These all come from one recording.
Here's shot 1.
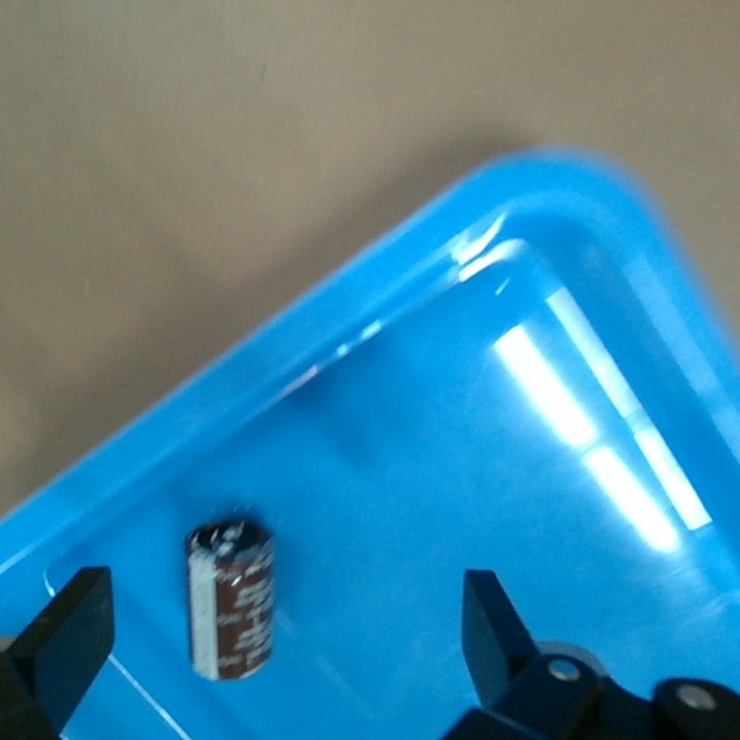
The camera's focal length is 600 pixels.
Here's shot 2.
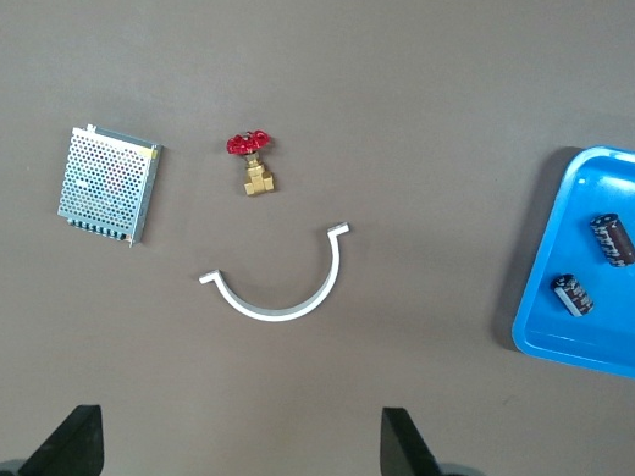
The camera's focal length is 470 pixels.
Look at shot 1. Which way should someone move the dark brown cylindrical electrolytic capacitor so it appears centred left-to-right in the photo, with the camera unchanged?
right

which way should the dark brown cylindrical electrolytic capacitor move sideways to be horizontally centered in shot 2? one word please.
left

